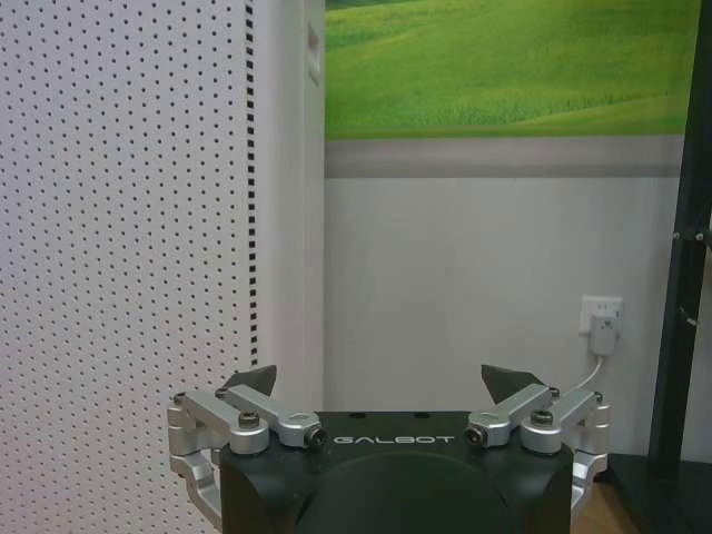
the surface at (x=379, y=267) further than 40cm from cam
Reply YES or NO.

YES

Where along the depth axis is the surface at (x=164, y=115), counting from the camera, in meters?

0.483m

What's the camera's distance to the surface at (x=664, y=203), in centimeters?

90.9cm

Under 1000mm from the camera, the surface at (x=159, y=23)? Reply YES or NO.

YES

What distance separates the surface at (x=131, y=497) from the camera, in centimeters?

56.0cm

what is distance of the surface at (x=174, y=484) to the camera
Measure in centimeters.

54.8cm

